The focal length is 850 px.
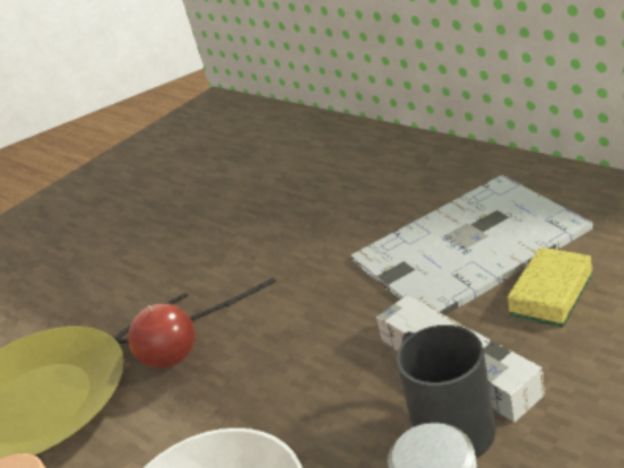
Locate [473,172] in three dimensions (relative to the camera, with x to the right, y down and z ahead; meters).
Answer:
(0.228, -0.087, 1.188)

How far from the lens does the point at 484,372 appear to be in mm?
747

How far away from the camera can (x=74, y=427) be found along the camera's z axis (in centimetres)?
91.3

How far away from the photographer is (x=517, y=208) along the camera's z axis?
1075mm

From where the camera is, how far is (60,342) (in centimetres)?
105.2

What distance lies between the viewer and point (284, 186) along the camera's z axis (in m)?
1.273

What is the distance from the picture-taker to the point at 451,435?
2.135 ft

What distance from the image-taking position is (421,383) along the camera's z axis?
2.394ft

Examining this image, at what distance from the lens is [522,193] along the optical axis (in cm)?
110.2

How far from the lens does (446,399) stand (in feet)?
2.402
